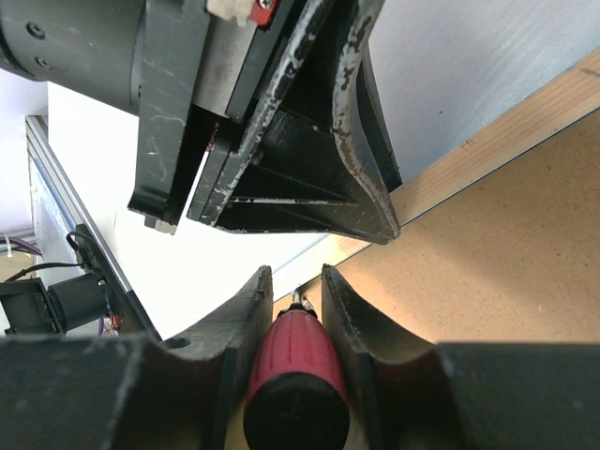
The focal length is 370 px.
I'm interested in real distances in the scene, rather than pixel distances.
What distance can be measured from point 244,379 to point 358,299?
1.80 inches

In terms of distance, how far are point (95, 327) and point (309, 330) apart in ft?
1.798

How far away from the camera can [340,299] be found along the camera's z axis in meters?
0.106

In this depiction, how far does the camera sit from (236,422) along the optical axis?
0.221ft

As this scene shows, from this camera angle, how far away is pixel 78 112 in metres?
0.431

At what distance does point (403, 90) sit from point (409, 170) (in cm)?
3.5

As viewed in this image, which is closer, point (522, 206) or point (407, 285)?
point (522, 206)

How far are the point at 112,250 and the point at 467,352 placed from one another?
0.507 meters

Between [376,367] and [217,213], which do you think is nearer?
[376,367]

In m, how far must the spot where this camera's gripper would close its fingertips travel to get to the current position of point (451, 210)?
0.070

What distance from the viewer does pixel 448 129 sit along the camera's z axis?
154mm

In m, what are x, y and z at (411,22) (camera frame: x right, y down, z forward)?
(0.046, -0.087, 0.152)

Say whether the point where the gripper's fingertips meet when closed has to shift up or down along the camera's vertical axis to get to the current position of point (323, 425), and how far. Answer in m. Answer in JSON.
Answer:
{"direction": "down", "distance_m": 0.023}

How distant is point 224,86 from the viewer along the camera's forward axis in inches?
3.11

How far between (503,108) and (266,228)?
0.102 m

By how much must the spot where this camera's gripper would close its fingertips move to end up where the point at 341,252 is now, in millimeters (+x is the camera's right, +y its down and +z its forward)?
(22, -6, 40)

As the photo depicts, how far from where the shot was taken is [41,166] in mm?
580

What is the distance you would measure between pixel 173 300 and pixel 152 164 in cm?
31.0

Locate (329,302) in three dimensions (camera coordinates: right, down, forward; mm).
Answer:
(9, 22, 113)

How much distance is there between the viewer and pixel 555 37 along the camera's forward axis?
0.123 metres

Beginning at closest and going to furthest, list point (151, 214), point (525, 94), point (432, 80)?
1. point (151, 214)
2. point (525, 94)
3. point (432, 80)

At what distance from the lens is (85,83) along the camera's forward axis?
89 mm

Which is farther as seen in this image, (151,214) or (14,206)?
(14,206)

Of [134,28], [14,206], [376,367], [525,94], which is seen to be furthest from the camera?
[14,206]

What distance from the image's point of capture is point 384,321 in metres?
0.090

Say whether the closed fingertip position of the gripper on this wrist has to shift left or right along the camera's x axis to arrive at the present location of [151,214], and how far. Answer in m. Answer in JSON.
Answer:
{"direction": "left", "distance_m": 0.044}

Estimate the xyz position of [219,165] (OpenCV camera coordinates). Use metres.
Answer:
(-0.022, -0.017, 0.099)
